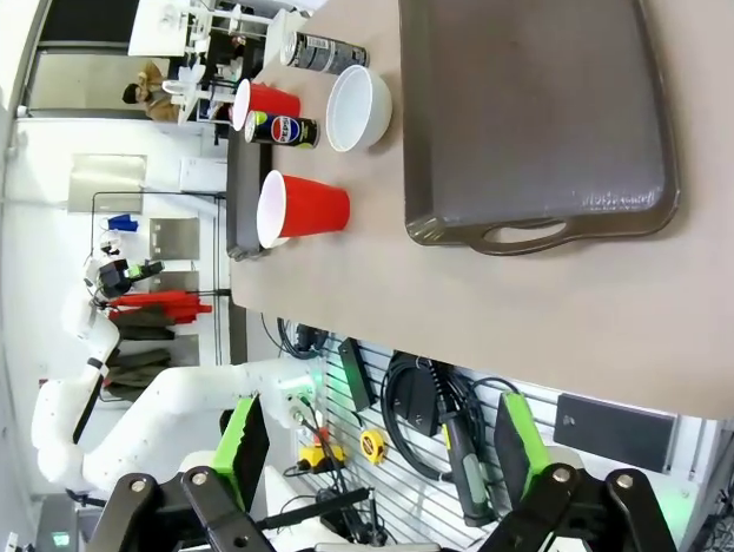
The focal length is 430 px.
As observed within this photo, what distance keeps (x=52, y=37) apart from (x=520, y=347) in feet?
14.33

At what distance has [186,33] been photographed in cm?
235.4

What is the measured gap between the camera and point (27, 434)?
117.94 inches

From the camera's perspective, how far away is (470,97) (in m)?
0.39

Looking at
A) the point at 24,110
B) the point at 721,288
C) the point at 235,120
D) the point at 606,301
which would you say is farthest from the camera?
the point at 24,110

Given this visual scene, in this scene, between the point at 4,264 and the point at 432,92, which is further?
the point at 4,264

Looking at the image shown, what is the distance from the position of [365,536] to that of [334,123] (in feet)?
2.67

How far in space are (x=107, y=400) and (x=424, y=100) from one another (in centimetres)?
415.8

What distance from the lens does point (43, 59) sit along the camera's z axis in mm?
2715

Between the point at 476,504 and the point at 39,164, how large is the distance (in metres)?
4.07

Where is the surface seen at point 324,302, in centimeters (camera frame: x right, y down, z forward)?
(-6.7, 4.2, 67.5)

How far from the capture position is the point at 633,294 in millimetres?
269

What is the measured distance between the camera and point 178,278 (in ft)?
12.52

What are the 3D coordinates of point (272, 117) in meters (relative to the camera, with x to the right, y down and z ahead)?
(-0.149, -0.251, 0.636)

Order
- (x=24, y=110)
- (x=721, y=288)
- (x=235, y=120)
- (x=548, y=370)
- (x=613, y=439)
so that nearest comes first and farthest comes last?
(x=721, y=288) < (x=548, y=370) < (x=613, y=439) < (x=235, y=120) < (x=24, y=110)

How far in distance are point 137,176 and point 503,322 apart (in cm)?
387.5

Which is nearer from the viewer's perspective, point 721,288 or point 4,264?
point 721,288

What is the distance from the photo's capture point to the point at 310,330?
100.7 cm

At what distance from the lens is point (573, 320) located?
31.4 centimetres

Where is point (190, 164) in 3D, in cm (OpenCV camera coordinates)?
(-159.6, -101.1, 355.9)

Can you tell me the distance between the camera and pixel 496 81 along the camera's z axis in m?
0.36

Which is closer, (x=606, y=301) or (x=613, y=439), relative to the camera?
(x=606, y=301)

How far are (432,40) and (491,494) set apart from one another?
23.99 inches
